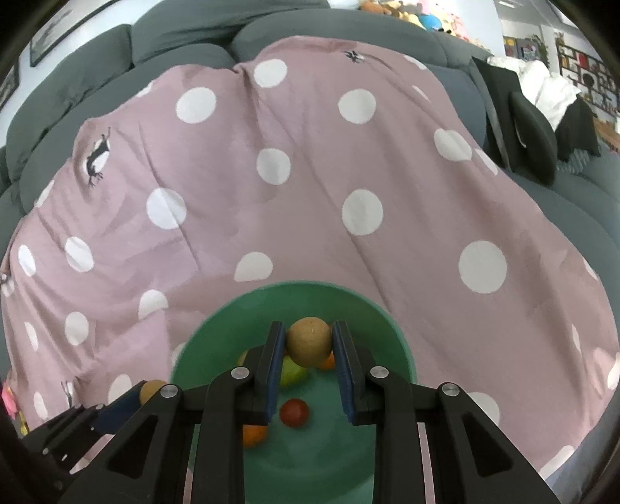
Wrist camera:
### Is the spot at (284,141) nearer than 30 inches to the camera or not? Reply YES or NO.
YES.

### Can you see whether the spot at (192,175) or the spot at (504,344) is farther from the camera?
The spot at (192,175).

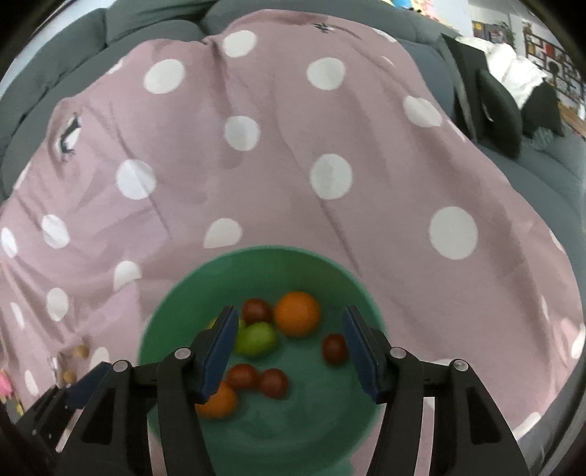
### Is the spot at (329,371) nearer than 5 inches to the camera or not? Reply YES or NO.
NO.

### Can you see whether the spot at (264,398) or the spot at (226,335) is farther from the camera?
The spot at (264,398).

